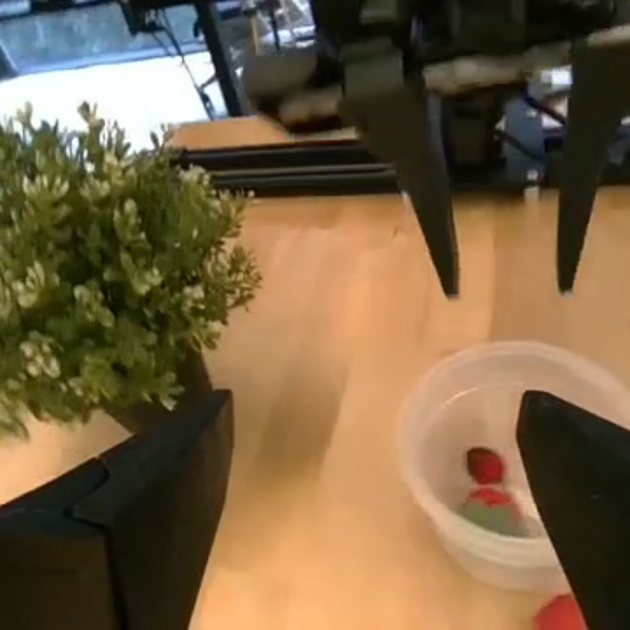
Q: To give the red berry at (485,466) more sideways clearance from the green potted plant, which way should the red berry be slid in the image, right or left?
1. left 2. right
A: 2. right
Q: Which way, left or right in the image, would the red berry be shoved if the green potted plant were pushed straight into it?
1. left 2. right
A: 2. right
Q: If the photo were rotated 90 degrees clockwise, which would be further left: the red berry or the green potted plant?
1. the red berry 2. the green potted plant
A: 1. the red berry
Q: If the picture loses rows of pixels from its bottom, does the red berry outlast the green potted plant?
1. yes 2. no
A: 2. no
